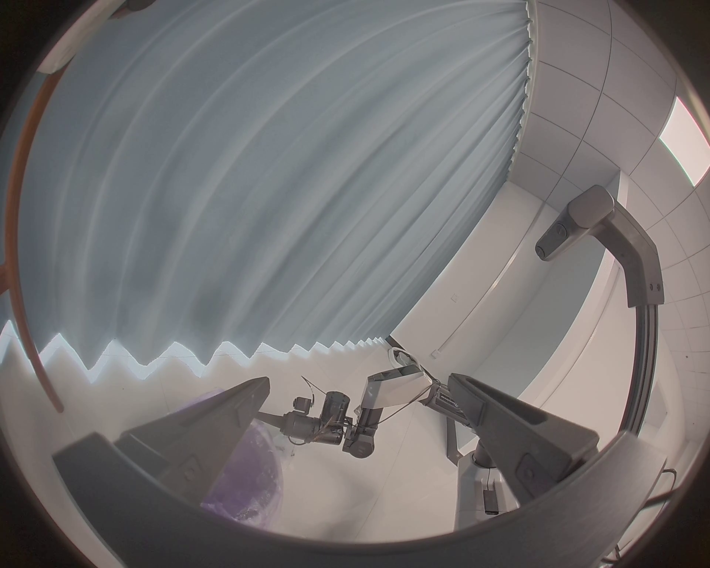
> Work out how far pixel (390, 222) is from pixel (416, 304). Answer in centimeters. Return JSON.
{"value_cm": 172.0}
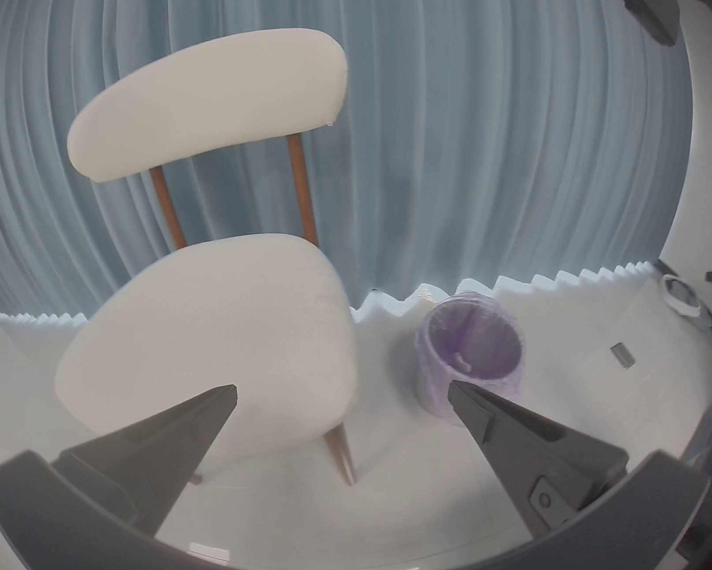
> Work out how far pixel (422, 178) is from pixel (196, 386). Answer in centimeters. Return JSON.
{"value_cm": 67.9}
